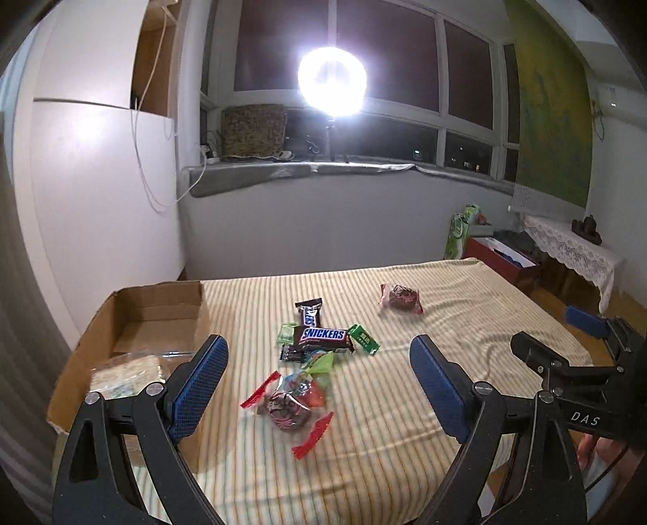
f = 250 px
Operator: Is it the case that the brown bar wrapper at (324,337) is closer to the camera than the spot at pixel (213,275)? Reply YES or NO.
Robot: YES
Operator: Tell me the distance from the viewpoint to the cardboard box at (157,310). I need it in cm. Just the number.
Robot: 33.1
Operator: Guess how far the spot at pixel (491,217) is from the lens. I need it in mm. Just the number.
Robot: 1005
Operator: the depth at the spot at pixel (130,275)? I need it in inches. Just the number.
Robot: 16.5
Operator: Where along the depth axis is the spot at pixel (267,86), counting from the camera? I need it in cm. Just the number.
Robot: 117.7
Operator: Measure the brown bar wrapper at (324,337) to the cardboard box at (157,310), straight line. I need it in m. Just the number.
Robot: 0.265
